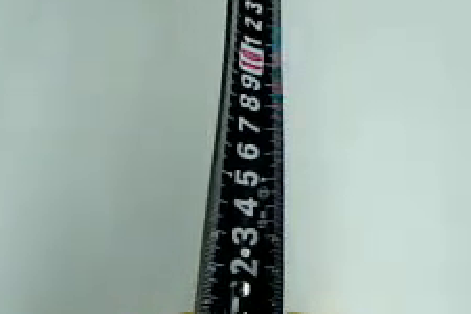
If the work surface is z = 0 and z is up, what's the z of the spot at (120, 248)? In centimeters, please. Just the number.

0.0

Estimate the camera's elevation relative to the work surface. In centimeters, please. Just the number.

14.2

